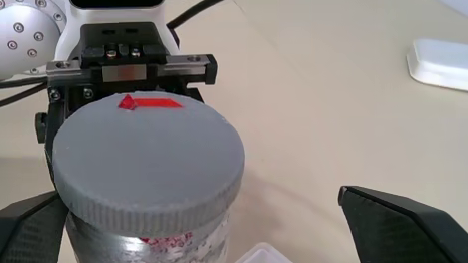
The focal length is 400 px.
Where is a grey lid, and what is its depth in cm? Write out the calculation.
Position in the image: (141, 172)
Opposite edges: (52, 164), (243, 164)
Size in pixels = 243 - 52 = 191 px
Physical size ~ 4.4 cm
Distance = focal length * physical size / size in pixels = 400 * 4.4 / 191 = 9.2 cm
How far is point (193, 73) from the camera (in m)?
0.174
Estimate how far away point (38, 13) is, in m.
0.235
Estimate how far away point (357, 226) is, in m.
0.096
